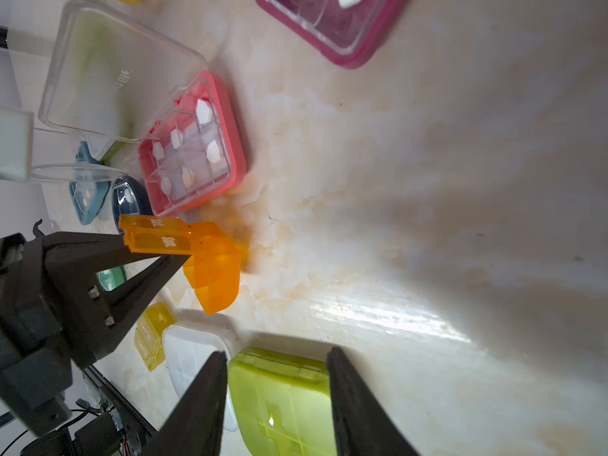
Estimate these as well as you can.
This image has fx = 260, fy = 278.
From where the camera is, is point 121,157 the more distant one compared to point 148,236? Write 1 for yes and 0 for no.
1

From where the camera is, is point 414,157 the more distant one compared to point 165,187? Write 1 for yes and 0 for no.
0

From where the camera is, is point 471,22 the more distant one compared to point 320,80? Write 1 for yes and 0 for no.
0

